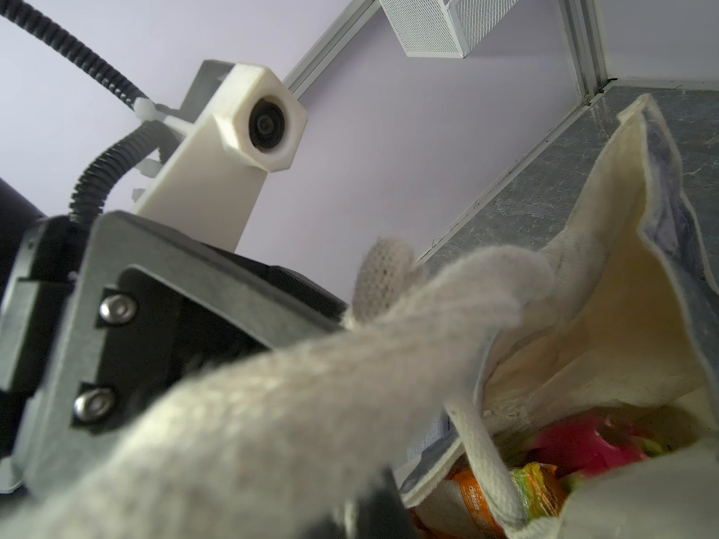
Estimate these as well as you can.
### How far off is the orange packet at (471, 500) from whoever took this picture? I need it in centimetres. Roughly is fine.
Maybe 26 cm.

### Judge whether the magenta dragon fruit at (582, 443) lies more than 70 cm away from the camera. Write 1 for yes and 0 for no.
0

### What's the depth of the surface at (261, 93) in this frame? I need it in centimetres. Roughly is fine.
About 12 cm.

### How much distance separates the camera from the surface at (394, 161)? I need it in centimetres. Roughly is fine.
Depth: 56 cm.

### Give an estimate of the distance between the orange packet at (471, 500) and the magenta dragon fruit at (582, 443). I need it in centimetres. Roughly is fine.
Estimated: 10 cm.

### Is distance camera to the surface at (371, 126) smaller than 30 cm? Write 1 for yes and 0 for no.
0

